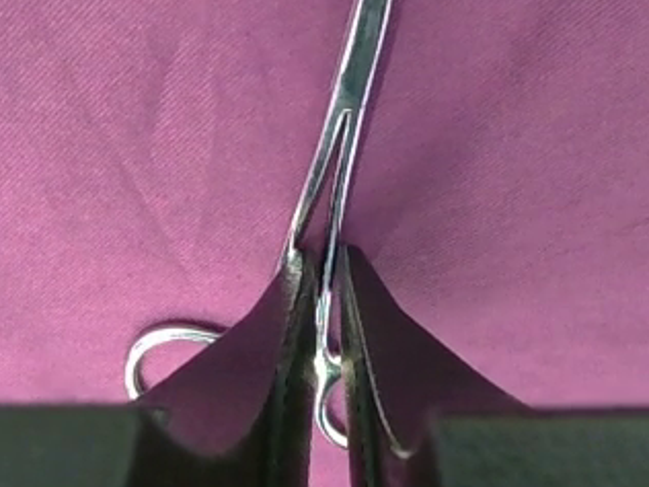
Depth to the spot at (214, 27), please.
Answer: 12.0 cm.
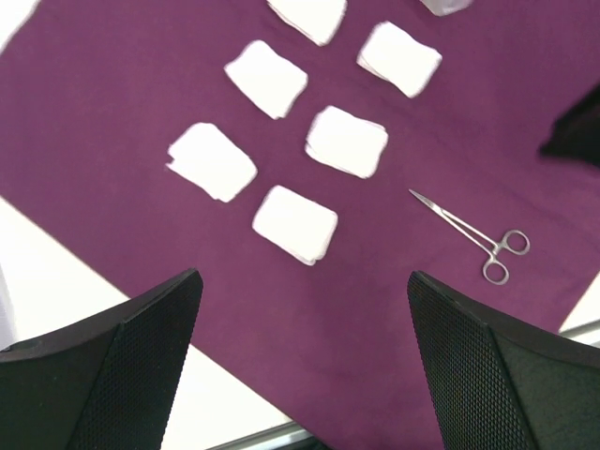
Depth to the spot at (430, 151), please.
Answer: 35.9 cm.
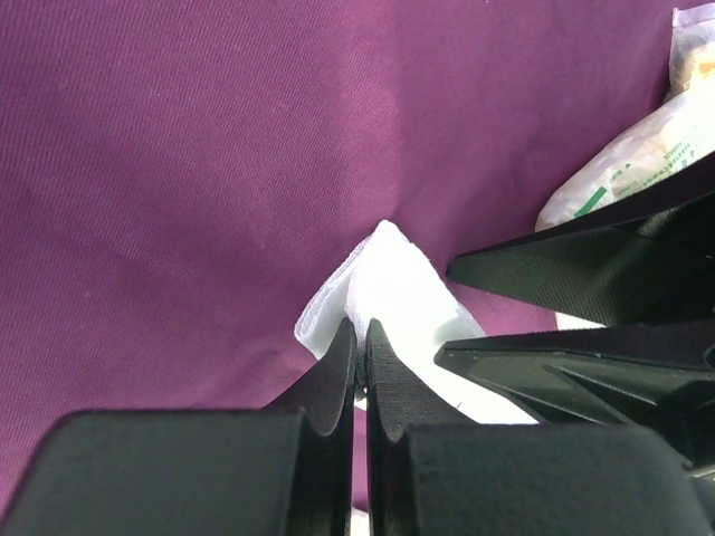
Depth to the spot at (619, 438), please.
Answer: 3.2 cm.
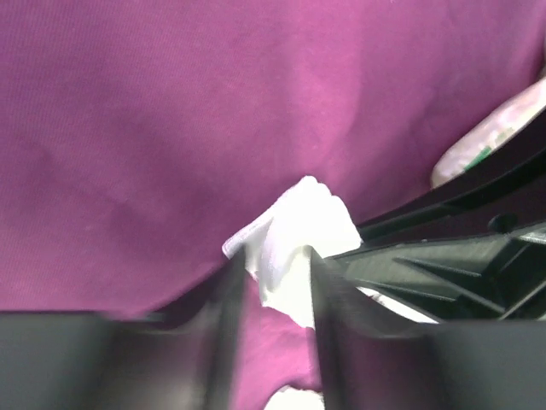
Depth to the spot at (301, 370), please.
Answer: 21.9 cm.
